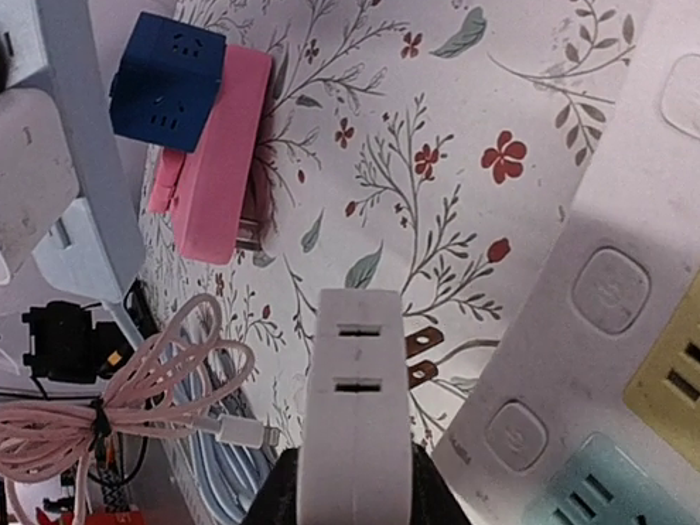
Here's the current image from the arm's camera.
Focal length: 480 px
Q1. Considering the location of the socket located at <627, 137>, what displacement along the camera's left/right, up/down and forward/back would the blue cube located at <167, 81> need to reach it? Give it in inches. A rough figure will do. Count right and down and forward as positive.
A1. [6, 2, -7]

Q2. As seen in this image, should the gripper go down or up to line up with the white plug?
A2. up

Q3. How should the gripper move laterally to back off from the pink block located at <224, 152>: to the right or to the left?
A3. right

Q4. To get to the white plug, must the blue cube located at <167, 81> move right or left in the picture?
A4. right

